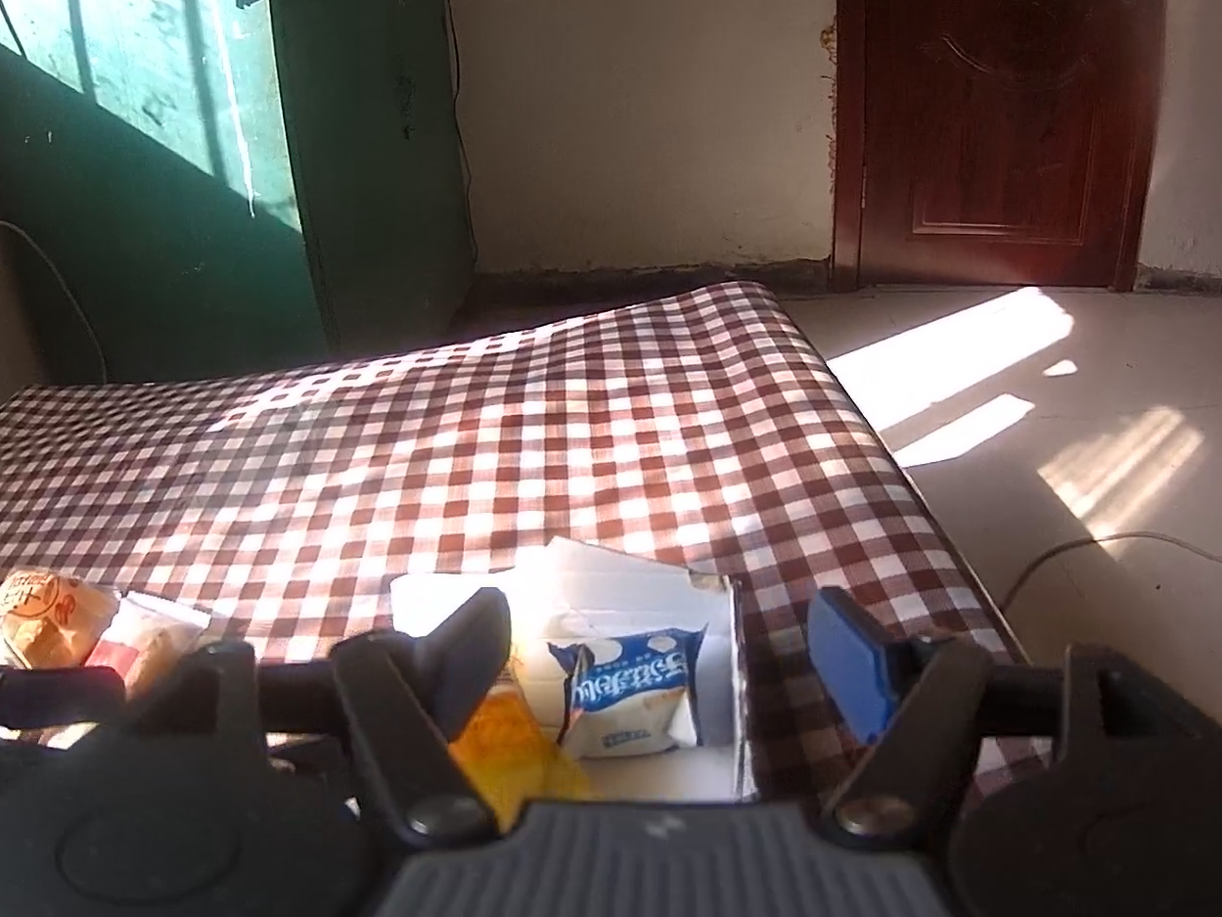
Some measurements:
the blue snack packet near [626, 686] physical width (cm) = 5.0
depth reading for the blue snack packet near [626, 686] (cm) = 26.7
